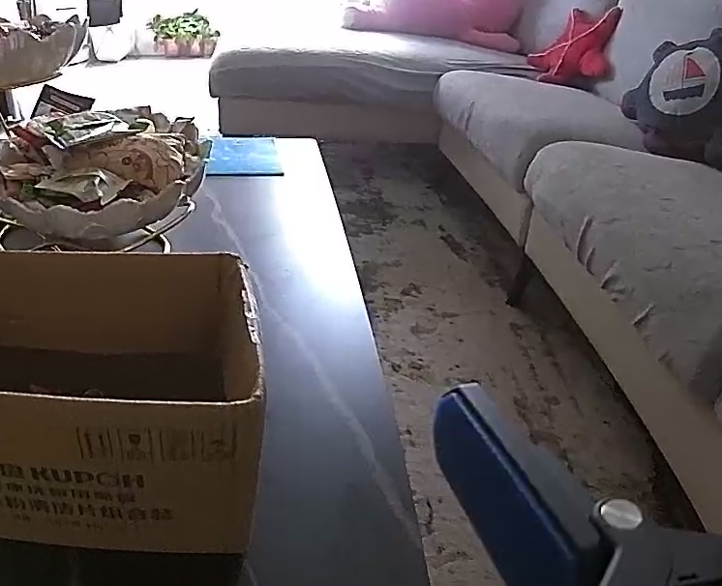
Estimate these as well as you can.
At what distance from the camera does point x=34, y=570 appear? 31.9 centimetres
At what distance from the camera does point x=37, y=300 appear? 37.7 centimetres
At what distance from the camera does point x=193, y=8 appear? 341.6 centimetres
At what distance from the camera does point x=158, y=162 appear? 61.2 centimetres
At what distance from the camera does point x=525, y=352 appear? 127.4 centimetres
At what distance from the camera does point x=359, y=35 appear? 207.3 centimetres
